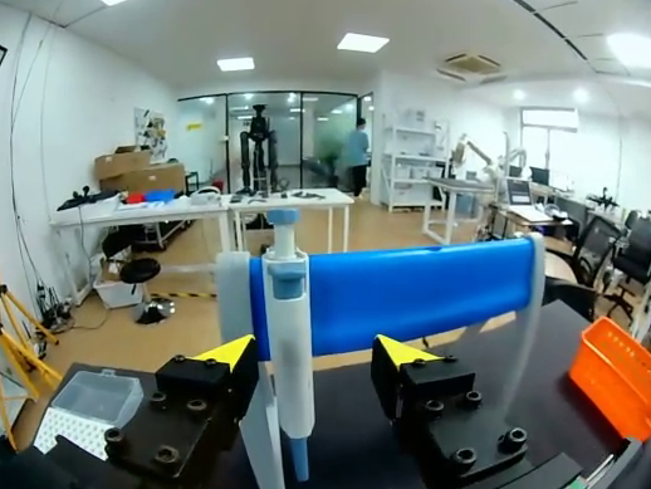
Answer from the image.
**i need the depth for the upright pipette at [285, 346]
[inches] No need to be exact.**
~5 inches

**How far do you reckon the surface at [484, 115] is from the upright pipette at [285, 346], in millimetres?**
~6183 millimetres

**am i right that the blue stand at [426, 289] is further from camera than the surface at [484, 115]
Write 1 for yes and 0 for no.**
0

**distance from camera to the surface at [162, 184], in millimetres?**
~2515 millimetres

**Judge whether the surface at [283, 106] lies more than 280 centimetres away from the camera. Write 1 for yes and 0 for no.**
1

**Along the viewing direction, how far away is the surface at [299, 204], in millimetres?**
~1616 millimetres

